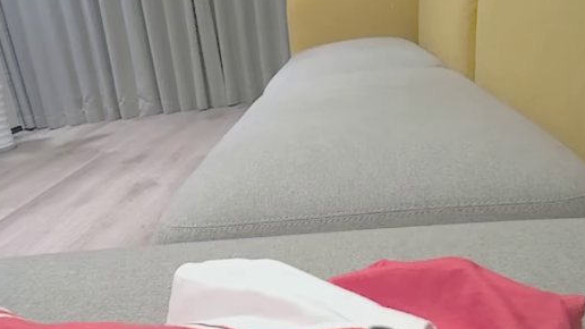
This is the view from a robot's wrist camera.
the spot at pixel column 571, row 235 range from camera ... 42.4 centimeters.
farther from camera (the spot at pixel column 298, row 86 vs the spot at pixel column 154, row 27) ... The spot at pixel column 154, row 27.
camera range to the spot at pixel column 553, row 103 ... 96.3 centimeters.
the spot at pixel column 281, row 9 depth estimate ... 381.1 centimeters.
